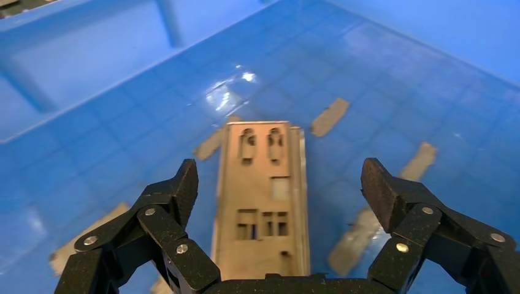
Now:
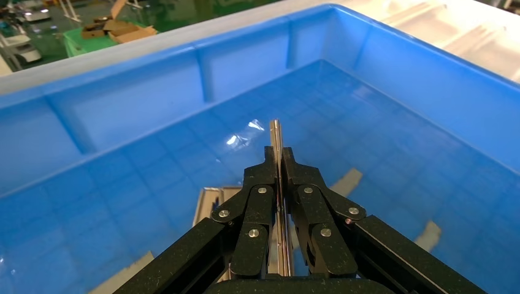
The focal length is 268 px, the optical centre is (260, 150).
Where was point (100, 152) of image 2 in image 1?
[59, 110]
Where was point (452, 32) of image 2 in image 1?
out of view
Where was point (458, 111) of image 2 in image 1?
[451, 25]
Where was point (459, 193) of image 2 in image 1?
[455, 112]
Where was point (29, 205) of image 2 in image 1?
out of view
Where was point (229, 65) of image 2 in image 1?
[192, 1]
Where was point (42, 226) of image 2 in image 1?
[4, 189]
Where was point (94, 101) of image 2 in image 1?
[38, 49]
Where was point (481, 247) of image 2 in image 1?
[479, 162]
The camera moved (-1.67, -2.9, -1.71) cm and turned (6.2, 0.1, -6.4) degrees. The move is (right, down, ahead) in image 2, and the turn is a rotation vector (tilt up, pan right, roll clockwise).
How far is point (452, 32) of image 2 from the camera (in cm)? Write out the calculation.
In image 1: out of view, so can't triangulate
Depth by eye ≈ 52.3 cm
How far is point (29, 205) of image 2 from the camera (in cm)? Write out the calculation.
In image 1: out of view, so can't triangulate
Depth by eye ≈ 20.1 cm
